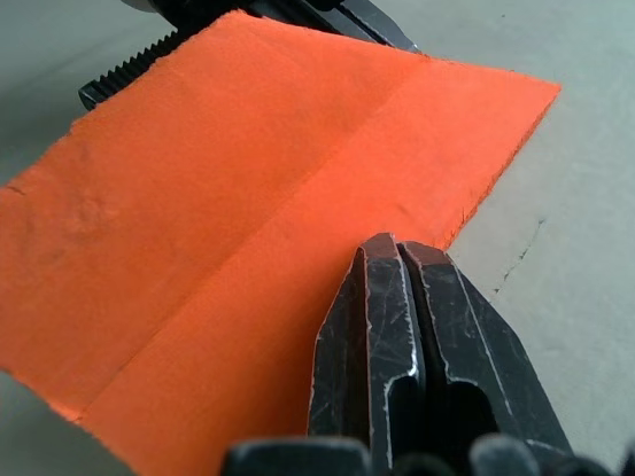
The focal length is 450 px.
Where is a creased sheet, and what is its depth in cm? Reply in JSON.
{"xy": [264, 177], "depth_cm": 12.4}
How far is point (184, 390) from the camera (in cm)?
8.9
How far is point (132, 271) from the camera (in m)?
0.10
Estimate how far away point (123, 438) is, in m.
0.08
